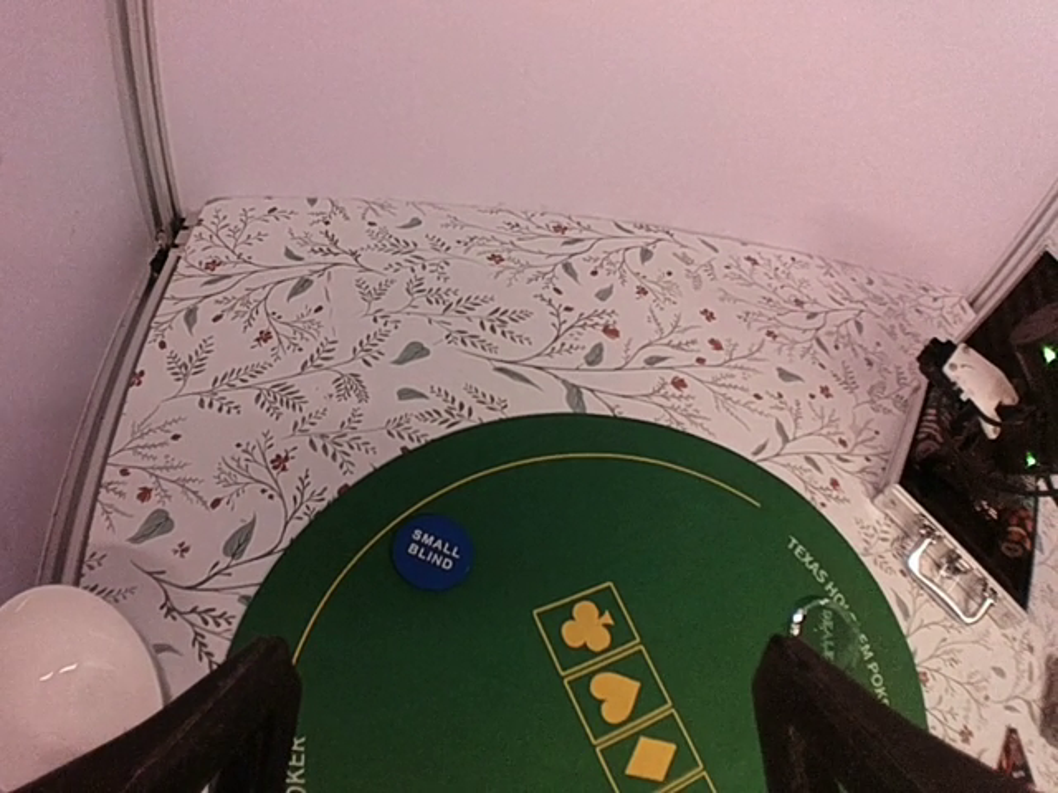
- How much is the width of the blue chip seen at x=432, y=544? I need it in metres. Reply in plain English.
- The true width of the blue chip seen at x=432, y=544 is 0.049m.
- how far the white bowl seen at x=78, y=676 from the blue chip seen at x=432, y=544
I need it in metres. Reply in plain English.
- Straight-line distance, the white bowl seen at x=78, y=676 to the blue chip seen at x=432, y=544: 0.227m.
